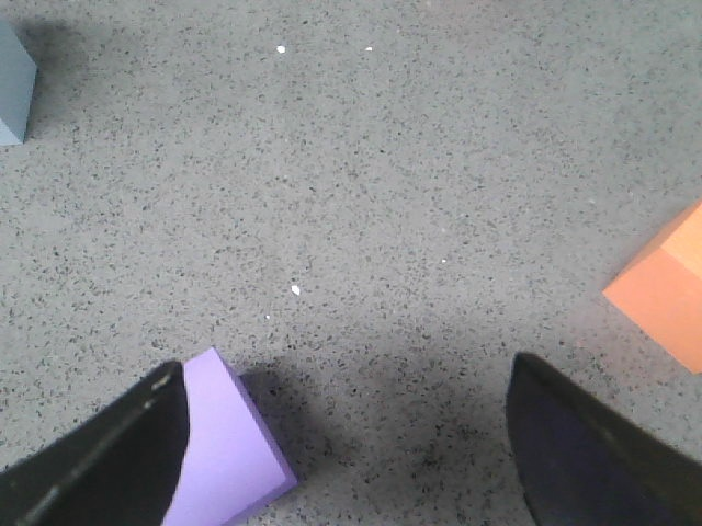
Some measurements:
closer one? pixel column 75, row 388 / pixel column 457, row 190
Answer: pixel column 75, row 388
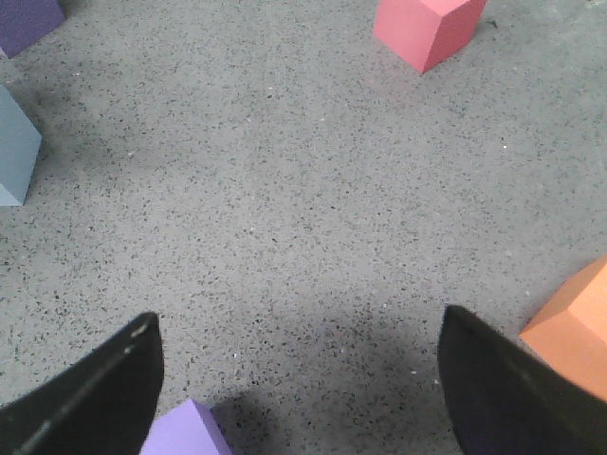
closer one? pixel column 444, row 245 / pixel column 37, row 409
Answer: pixel column 37, row 409
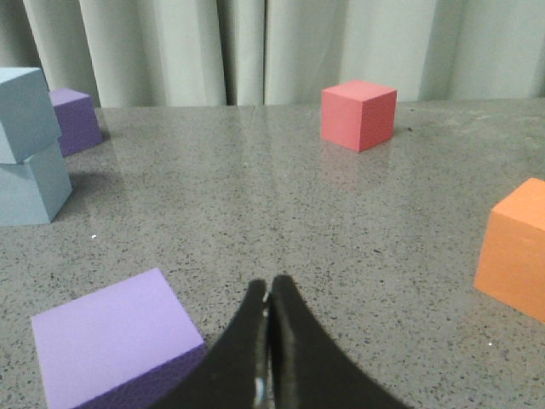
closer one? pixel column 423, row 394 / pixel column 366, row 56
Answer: pixel column 423, row 394
